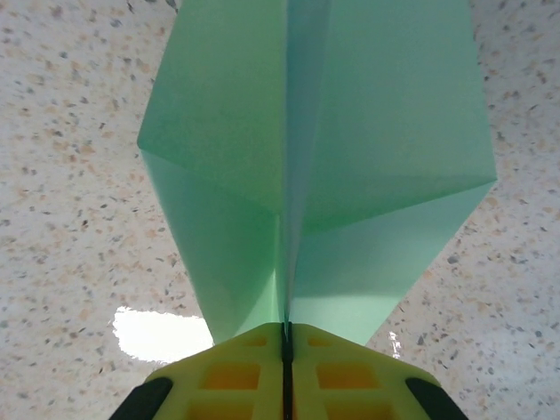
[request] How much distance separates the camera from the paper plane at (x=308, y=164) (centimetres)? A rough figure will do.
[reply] 10
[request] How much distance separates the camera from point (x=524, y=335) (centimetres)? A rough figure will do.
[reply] 14
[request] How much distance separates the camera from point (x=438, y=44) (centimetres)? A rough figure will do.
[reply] 10
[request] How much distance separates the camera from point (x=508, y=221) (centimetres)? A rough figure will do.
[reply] 13
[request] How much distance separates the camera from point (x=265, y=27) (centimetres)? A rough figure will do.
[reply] 10
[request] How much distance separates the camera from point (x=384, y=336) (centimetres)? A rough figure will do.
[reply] 14
